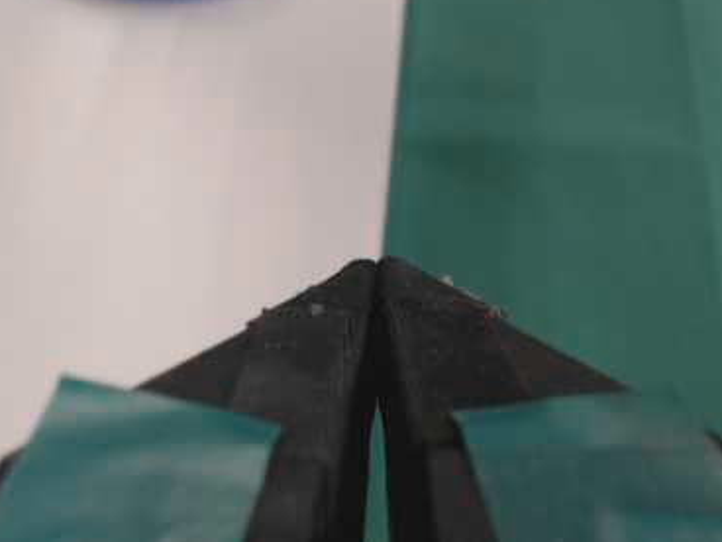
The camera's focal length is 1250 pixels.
From the camera's viewpoint, the closer of the point at (285, 411) and the point at (473, 246) is the point at (285, 411).
The range from the camera to the point at (307, 108) is 17.2 inches.
The distance between the camera and the point at (497, 187) comes out to 16.4 inches.
